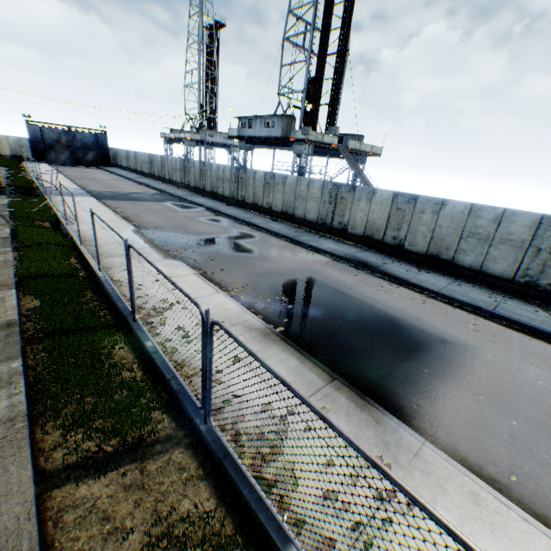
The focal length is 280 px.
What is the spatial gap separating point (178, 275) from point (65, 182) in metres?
26.7

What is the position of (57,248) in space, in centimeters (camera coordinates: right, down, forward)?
(-895, -111, 1130)

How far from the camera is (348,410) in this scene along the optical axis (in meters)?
5.26

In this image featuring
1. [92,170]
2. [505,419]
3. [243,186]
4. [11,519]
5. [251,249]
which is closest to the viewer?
[11,519]

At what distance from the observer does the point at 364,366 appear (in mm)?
6805

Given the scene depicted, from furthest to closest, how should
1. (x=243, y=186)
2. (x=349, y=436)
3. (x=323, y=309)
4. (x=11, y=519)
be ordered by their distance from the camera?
(x=243, y=186), (x=323, y=309), (x=11, y=519), (x=349, y=436)

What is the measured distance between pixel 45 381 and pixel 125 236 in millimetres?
9858

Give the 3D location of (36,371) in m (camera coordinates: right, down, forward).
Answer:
(-4.78, 1.92, 5.52)

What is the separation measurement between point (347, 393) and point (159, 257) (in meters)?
9.19

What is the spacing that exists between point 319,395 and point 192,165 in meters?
30.9

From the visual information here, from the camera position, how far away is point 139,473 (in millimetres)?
4020

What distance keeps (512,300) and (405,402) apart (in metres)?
9.04

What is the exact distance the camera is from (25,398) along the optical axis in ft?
15.6

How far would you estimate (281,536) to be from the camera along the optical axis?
11.1 ft

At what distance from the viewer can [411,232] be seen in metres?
14.5

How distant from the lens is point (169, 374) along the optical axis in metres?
5.62

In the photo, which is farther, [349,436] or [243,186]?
[243,186]

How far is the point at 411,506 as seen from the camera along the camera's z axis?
3.77 metres

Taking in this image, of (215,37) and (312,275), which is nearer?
(312,275)

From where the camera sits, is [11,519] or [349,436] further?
[11,519]

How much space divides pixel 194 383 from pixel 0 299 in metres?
6.37

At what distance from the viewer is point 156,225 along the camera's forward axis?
16969 mm

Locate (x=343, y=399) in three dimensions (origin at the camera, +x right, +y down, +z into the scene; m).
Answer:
(1.34, 2.47, 5.48)
